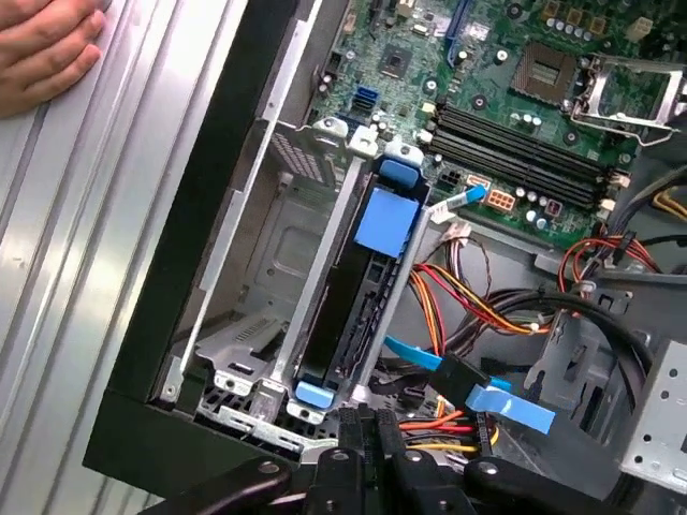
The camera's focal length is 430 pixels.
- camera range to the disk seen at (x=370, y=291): 19.2 cm
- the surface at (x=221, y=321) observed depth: 29.4 cm
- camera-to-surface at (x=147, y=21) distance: 34.8 cm
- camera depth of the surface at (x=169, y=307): 17.4 cm
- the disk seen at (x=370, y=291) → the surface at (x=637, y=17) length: 31.4 cm
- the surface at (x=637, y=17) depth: 31.7 cm
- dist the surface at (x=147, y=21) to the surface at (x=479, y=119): 28.1 cm
